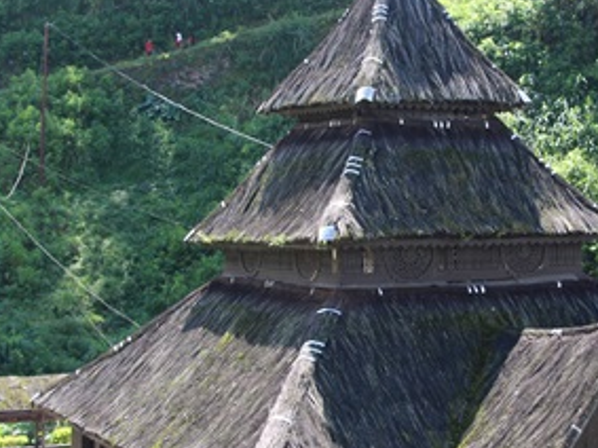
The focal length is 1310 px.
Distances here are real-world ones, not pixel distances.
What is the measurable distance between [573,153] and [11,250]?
1423 centimetres

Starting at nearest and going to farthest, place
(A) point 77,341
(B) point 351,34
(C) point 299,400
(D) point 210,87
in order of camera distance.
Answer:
(C) point 299,400 → (B) point 351,34 → (A) point 77,341 → (D) point 210,87

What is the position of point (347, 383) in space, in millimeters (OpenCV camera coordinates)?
(558, 1825, 14947)

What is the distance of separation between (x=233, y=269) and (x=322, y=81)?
10.2 ft

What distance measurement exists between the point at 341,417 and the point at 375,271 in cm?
224

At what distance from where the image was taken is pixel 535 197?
55.8 ft

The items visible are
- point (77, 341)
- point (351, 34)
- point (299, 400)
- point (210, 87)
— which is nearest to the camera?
point (299, 400)

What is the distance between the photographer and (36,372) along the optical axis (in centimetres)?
3001

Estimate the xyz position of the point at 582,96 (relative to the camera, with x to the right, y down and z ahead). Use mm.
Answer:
(7096, -3211, 32317)

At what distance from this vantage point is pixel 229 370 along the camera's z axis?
16.3 m

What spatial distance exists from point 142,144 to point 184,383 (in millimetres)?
22237

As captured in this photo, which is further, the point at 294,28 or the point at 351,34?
the point at 294,28

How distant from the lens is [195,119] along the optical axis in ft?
128

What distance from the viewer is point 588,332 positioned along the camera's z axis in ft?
47.6

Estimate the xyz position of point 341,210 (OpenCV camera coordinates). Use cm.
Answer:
(51, -16, 1558)

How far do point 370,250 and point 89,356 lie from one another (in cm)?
1619

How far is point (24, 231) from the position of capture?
34.9m

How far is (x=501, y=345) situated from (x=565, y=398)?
199cm

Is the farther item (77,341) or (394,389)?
(77,341)

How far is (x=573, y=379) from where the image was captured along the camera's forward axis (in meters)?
14.1

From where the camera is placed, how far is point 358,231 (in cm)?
1536

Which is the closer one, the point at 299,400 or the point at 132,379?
the point at 299,400

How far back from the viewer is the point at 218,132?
38.2 meters
